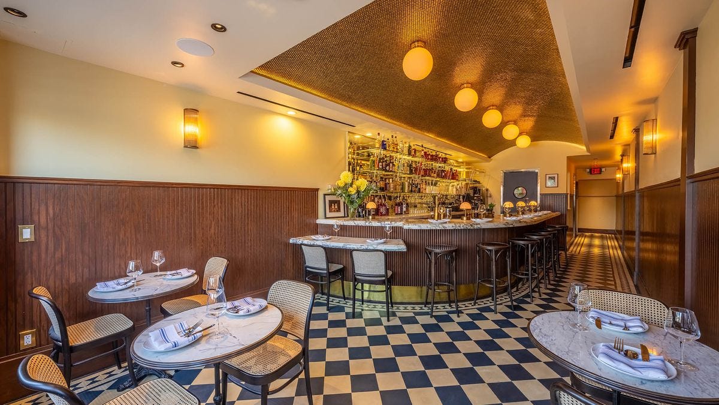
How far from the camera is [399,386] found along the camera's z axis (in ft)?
7.84

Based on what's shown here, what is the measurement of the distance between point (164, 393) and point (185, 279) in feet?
4.47

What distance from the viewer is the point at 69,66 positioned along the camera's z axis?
2.73m

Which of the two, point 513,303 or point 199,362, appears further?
point 513,303

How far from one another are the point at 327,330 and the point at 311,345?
40 cm

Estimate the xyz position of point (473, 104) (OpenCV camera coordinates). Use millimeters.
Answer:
(1560, -1342, 3957)

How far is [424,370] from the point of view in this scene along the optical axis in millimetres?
2611

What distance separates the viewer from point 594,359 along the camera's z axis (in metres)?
1.34

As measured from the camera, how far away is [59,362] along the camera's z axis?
8.36 ft

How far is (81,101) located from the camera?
2795 mm

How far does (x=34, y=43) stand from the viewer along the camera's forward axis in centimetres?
248

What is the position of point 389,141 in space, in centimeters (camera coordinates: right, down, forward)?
(66, -131, 623)

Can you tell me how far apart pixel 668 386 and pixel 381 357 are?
2.12 m

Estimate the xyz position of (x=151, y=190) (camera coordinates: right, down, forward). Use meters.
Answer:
(-2.32, -0.13, 3.22)

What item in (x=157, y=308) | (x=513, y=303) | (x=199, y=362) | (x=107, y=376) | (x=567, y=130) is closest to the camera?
(x=199, y=362)

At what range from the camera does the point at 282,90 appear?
364 cm

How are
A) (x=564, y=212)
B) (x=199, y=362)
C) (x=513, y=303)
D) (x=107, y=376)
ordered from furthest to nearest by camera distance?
(x=564, y=212) > (x=513, y=303) > (x=107, y=376) > (x=199, y=362)

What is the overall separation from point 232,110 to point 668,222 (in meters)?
5.41

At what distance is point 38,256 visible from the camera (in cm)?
256

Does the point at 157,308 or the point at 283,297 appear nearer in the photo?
the point at 283,297

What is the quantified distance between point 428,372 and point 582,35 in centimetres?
316

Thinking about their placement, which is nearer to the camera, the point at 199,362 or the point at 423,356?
the point at 199,362

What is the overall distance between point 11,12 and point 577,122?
8.69 meters
